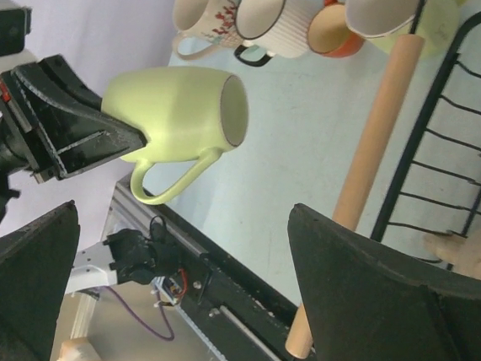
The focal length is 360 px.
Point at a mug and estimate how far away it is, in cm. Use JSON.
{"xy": [182, 102], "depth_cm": 27.0}
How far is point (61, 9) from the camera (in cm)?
74.0
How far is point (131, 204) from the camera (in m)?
0.879
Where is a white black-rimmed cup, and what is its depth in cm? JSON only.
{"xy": [276, 11], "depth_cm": 49.8}
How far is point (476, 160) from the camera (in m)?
0.365
